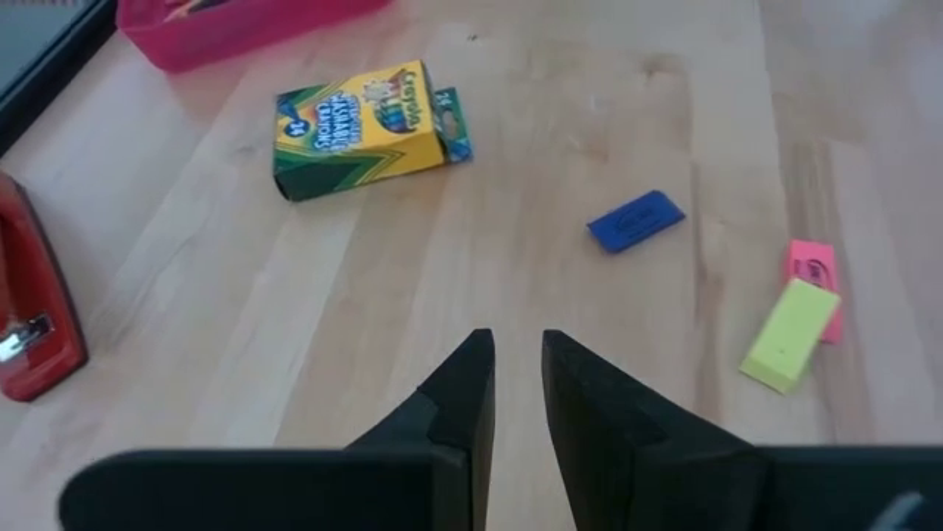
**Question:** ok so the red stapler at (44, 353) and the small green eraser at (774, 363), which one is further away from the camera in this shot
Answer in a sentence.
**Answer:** Ranking the red stapler at (44, 353) and the small green eraser at (774, 363) by depth, the farther comes out as the red stapler.

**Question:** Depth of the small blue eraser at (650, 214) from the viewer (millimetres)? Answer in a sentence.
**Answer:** Measured from the camera, the small blue eraser at (650, 214) is 250 millimetres away.

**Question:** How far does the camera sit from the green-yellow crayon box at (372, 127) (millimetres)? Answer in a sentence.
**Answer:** The distance from the camera to the green-yellow crayon box at (372, 127) is 281 millimetres.

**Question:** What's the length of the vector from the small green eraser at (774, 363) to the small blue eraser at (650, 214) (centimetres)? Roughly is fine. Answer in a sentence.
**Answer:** The direct distance between the small green eraser at (774, 363) and the small blue eraser at (650, 214) works out to 9 centimetres.

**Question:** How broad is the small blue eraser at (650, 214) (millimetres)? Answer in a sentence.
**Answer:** The estimated width of the small blue eraser at (650, 214) is 21 millimetres.

